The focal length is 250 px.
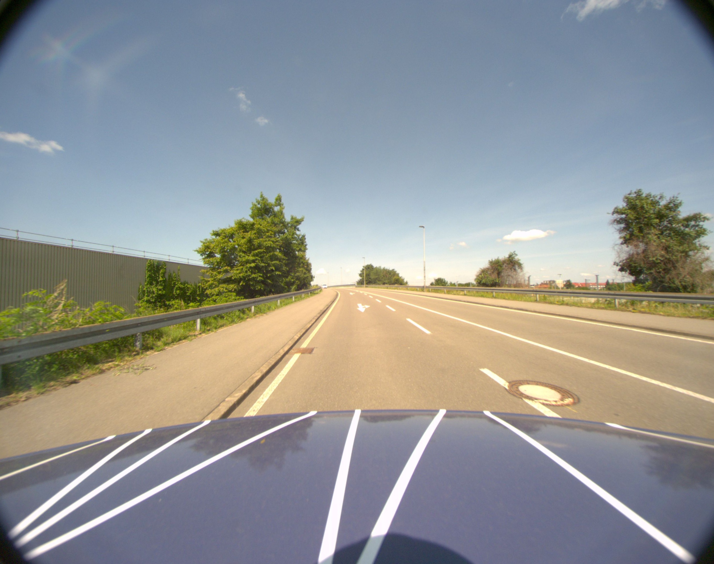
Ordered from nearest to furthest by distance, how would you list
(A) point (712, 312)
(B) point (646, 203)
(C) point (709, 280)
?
(A) point (712, 312), (C) point (709, 280), (B) point (646, 203)

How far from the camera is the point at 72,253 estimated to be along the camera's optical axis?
69.0 feet

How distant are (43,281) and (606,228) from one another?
1464 inches

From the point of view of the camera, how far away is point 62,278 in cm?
2034

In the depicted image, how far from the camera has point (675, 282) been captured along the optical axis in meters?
10.4

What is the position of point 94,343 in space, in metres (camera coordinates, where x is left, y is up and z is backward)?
(4.42, -0.99, -4.21)

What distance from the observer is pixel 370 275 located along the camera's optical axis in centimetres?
7548

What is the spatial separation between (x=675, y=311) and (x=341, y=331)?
1155 centimetres

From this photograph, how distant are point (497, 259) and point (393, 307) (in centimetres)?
1371

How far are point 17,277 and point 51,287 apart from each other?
75.4 inches

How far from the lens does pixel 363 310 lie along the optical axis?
1471 centimetres

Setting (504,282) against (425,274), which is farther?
(425,274)

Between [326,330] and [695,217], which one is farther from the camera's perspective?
[695,217]

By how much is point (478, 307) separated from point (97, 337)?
49.5 feet

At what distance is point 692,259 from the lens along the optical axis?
10.4 m

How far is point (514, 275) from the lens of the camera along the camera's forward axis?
2210cm

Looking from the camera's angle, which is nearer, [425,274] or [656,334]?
[656,334]

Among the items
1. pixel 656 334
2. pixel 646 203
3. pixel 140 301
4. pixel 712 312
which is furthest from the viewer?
pixel 140 301

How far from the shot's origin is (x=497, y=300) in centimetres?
1704

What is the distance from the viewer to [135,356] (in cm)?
500

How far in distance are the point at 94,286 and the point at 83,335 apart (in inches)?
1043

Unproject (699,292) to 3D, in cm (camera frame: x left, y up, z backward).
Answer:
(-1375, -29, -1010)

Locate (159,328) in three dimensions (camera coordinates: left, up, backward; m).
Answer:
(4.46, -0.97, -5.62)
